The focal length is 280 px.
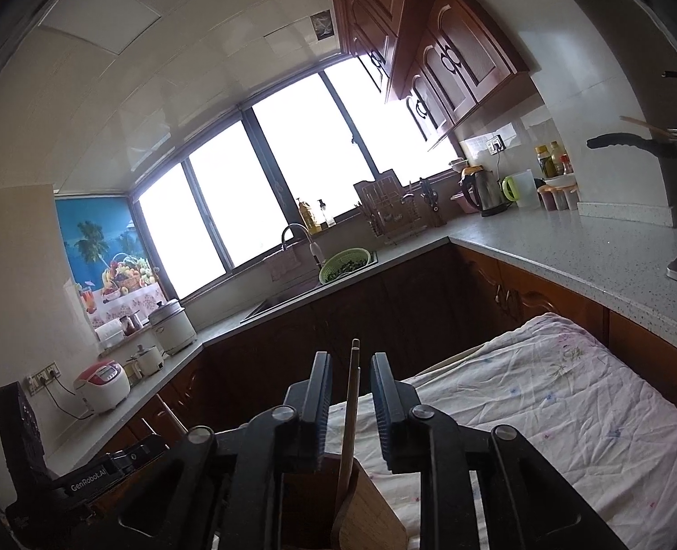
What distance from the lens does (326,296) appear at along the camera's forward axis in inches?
50.52

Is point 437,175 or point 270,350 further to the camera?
point 437,175

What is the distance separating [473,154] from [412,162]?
448 mm

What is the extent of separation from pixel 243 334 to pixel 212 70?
1613 mm

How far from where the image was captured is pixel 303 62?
1606 millimetres

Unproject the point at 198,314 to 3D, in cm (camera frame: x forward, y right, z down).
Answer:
(204.7, -114.9, 30.8)

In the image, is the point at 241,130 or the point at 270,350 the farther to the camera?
the point at 241,130

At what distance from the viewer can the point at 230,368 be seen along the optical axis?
1.42 meters

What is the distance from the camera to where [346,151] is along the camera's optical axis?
1.86 m

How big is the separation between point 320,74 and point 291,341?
1932mm

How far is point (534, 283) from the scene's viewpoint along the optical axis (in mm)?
540

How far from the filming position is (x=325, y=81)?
5.727 feet

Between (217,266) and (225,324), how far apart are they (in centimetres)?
64.3

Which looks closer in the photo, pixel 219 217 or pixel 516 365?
pixel 516 365

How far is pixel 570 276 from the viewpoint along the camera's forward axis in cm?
36.4

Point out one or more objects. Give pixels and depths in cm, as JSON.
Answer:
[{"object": "wooden chopstick", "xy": [351, 425], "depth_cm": 13.9}, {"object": "holder", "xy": [371, 519], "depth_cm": 13.4}]

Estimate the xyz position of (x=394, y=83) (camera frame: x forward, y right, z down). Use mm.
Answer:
(1311, 314, -1126)

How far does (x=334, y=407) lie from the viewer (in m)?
0.45
